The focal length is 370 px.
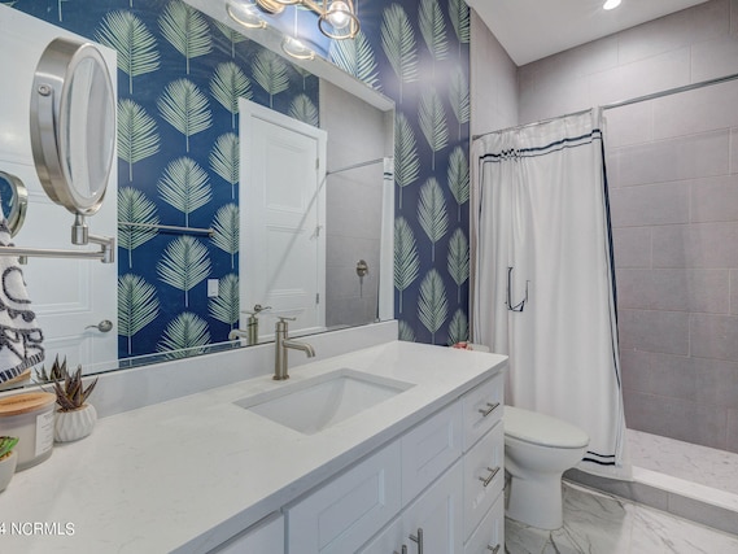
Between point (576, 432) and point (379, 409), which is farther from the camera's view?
point (576, 432)

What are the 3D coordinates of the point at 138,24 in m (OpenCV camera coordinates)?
(-0.54, -0.60, 0.88)

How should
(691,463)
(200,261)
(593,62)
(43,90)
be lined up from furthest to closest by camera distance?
(593,62), (691,463), (200,261), (43,90)

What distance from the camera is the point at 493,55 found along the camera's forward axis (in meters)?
2.54

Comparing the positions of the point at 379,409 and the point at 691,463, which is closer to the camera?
the point at 379,409

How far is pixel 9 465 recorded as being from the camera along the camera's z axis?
1.79ft

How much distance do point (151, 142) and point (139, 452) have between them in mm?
694

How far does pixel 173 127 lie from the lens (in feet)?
3.09

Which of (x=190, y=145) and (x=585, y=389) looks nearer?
(x=190, y=145)

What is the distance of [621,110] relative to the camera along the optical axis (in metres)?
2.48

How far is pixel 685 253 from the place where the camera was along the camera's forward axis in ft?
7.38

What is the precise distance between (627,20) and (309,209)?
101 inches

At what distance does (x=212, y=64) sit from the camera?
1024mm

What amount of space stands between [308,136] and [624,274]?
230cm

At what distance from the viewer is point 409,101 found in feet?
5.88

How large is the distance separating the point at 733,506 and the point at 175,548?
7.10 feet

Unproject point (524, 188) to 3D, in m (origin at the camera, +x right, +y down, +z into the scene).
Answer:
(0.88, -0.49, 2.06)

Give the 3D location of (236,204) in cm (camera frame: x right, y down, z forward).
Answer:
(-39, -21, 109)

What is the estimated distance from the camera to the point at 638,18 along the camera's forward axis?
2.34 metres

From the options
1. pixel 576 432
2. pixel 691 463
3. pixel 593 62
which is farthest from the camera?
pixel 593 62

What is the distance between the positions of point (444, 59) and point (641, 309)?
6.59 ft

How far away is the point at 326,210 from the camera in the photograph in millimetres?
1396

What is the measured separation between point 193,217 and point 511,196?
173 cm
